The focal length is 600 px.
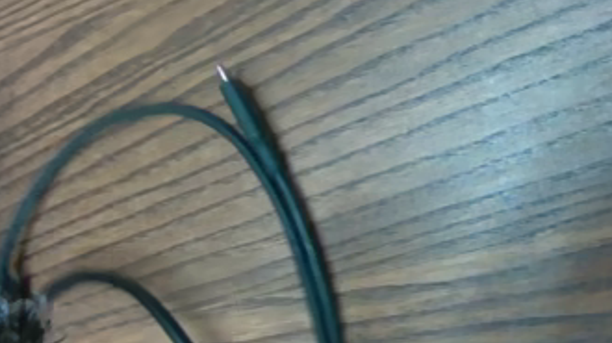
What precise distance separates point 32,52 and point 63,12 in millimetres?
22

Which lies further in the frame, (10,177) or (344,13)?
(10,177)

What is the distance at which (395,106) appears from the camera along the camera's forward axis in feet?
0.619

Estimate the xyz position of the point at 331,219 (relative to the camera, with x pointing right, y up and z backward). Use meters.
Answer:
(0.008, -0.015, -0.197)

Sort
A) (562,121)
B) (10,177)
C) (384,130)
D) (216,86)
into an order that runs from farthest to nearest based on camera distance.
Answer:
1. (10,177)
2. (216,86)
3. (384,130)
4. (562,121)

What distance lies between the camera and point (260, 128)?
20.6 cm

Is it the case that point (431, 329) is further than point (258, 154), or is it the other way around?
point (258, 154)

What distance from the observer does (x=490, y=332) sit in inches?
6.93

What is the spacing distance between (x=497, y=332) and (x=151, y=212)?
0.126 metres

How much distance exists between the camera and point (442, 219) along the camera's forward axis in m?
0.182

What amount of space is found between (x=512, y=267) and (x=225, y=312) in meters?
0.097

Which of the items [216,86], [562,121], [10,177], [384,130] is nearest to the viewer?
[562,121]

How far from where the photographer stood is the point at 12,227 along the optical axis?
0.828 ft

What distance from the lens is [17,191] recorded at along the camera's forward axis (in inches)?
9.92

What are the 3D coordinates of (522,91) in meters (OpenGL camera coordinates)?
(0.064, 0.024, -0.173)

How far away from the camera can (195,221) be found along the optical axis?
0.217m

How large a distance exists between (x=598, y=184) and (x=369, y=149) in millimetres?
68

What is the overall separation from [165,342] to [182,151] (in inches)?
2.64

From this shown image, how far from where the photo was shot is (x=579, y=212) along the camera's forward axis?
166 millimetres

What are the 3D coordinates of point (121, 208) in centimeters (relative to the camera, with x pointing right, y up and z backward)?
(-6.8, -1.3, -23.1)

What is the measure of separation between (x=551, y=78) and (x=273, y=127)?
3.58 inches

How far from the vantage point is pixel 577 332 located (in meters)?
0.166

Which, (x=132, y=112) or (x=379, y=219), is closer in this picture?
(x=379, y=219)
